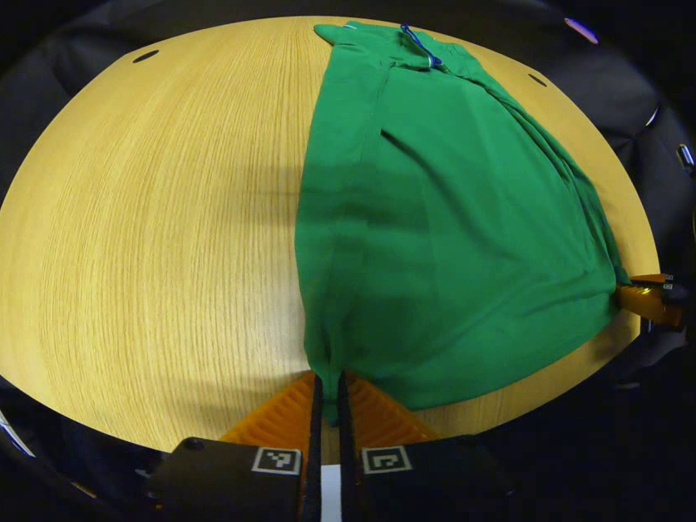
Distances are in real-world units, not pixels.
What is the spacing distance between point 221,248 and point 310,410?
0.12 metres

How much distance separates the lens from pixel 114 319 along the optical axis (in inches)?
4.83

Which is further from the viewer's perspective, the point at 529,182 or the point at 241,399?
the point at 529,182

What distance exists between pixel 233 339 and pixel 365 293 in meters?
0.08

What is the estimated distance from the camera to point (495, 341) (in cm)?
16.0

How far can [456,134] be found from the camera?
21.1 cm

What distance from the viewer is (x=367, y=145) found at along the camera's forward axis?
188 millimetres

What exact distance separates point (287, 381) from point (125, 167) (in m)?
0.23

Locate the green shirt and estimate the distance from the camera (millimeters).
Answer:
(444, 216), 182 millimeters

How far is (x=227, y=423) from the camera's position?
119mm

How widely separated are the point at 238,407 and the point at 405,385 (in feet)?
0.34

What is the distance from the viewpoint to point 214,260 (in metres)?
0.15

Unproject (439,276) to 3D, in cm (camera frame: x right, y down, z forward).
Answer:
(6.0, 1.1, 16.6)

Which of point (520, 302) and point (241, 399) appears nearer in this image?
point (241, 399)

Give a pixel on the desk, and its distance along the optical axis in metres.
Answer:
(153, 233), 0.145 metres

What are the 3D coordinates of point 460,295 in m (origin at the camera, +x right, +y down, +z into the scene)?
(0.074, 0.025, 0.163)

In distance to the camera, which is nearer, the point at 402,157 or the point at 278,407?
the point at 278,407

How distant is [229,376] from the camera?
129 millimetres

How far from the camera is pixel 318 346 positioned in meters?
0.14
